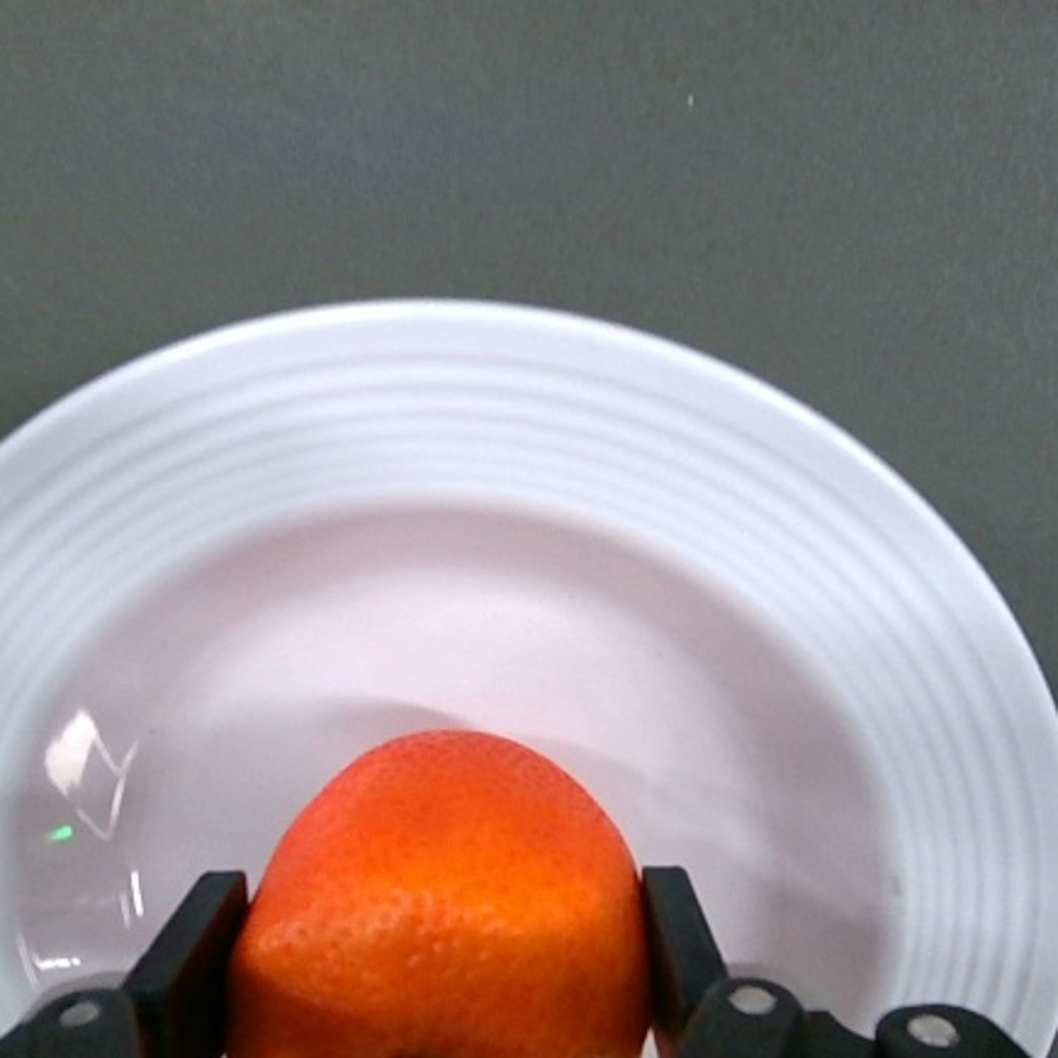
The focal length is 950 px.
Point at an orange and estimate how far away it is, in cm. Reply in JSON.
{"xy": [441, 966], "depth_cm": 12.3}
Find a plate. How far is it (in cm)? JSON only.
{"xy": [307, 536], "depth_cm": 16.0}
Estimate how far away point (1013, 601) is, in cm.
18.0
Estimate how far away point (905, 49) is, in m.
0.154
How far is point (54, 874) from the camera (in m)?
0.183
